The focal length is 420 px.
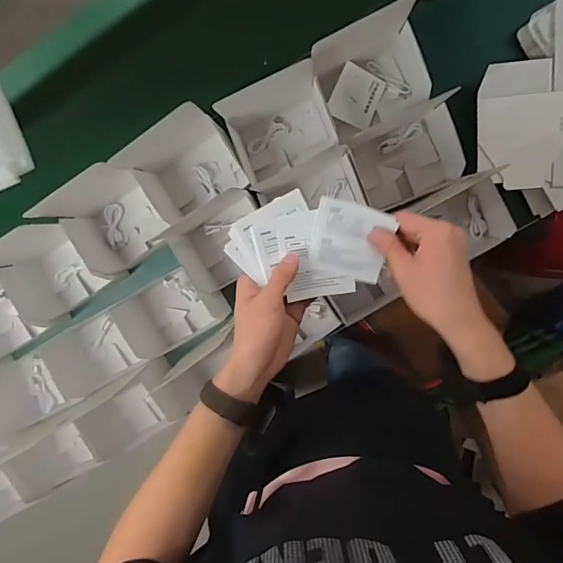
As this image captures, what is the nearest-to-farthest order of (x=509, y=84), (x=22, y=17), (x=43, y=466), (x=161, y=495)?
(x=22, y=17) < (x=161, y=495) < (x=509, y=84) < (x=43, y=466)

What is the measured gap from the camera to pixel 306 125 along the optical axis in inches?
28.53

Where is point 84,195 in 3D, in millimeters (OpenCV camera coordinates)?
(-333, -146, 719)

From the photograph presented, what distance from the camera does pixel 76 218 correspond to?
727mm

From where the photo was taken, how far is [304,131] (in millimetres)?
723

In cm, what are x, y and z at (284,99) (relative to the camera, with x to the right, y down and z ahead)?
(0.5, -31.3, 72.7)

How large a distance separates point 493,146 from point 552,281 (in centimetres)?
100.0

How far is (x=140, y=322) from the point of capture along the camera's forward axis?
0.775 metres

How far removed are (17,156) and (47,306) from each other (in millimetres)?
566

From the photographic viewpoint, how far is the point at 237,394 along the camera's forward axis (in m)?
0.435

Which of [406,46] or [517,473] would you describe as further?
[406,46]

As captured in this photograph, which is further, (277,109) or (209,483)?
(277,109)

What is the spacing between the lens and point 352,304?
0.765 metres

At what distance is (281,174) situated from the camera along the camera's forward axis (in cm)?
73.5

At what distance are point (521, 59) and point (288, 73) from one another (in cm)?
37.2

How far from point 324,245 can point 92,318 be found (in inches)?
20.85

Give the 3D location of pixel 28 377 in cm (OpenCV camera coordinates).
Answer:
(-49.3, 18.7, 82.5)

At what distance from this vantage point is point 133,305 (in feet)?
2.535

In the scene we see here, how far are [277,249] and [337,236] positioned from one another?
0.215ft

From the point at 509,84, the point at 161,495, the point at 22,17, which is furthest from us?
the point at 509,84

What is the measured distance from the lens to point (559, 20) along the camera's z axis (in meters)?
0.647

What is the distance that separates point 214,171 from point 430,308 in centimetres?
48.1

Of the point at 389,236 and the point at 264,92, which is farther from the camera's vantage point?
the point at 264,92
